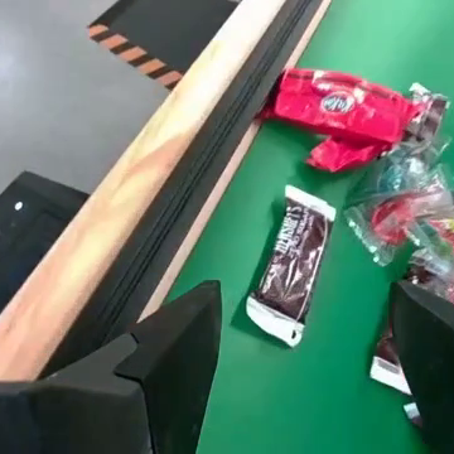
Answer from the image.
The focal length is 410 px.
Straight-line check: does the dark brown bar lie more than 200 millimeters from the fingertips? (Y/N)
N
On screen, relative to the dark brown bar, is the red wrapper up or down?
up
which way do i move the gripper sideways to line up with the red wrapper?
right
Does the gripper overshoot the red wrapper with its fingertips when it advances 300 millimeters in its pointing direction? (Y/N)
Y
